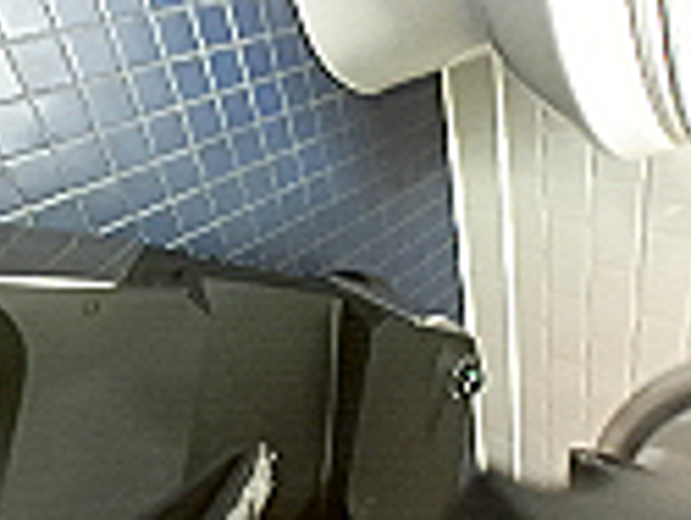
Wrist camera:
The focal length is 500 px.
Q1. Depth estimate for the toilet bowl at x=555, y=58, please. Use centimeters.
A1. Around 45.3 centimeters

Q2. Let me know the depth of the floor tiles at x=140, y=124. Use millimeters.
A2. Around 582 millimeters

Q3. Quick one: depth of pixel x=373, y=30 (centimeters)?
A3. Around 65.9 centimeters

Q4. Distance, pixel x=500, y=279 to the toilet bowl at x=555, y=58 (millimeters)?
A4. Around 633 millimeters

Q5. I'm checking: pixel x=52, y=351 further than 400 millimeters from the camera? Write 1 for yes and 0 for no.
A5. 0

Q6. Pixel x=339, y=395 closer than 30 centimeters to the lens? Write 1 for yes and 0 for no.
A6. 0

